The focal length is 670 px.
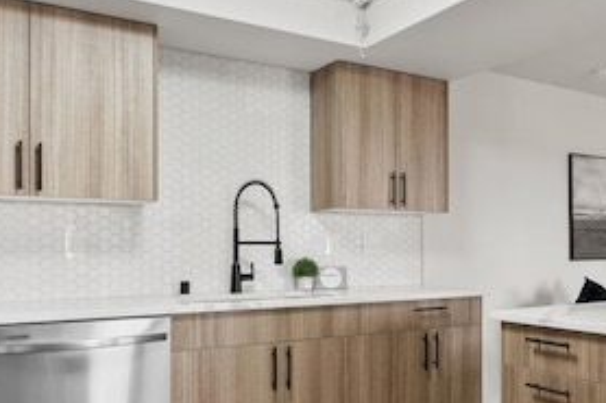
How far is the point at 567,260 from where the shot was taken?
15.9 feet

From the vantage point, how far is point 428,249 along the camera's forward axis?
4.29m

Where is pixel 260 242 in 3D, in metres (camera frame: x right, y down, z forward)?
(-0.21, 0.24, 3.83)

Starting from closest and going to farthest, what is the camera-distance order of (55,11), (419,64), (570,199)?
(55,11), (419,64), (570,199)

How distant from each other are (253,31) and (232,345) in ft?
4.76

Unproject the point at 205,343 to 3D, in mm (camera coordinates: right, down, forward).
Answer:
(-399, 621, 3043)

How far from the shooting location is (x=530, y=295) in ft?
15.3

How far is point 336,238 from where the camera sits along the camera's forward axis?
404cm

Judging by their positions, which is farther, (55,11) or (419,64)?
(419,64)

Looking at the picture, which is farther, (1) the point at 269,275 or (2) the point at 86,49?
(1) the point at 269,275

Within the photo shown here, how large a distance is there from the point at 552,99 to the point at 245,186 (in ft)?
8.24

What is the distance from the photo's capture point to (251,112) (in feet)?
12.7

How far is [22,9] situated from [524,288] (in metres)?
3.39

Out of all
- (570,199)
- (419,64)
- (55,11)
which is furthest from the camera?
(570,199)

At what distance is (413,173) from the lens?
394cm

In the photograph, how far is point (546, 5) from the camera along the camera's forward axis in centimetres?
280

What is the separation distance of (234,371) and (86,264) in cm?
91

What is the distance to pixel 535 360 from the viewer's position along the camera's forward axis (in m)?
2.22

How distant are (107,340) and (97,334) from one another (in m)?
0.05

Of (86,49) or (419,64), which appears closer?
(86,49)

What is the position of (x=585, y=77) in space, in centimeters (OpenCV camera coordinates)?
(200, -89, 454)

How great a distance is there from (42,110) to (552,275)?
346 centimetres

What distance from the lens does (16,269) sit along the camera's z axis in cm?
333
